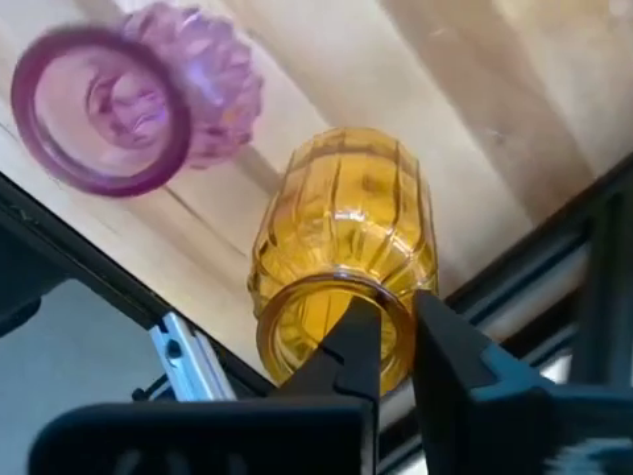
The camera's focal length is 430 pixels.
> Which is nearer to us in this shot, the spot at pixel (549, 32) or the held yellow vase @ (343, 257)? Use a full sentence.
Between the spot at pixel (549, 32) and the held yellow vase @ (343, 257), the one closer to the camera is the held yellow vase @ (343, 257).
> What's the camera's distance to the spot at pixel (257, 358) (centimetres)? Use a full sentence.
In this image, the depth of the spot at pixel (257, 358) is roughly 26.2 cm.
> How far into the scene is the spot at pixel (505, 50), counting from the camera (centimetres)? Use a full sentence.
The distance between the camera and the spot at pixel (505, 50) comes out to 19.9 cm.
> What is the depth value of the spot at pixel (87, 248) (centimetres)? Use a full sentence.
The estimated depth of the spot at pixel (87, 248) from the camera is 22.8 cm.
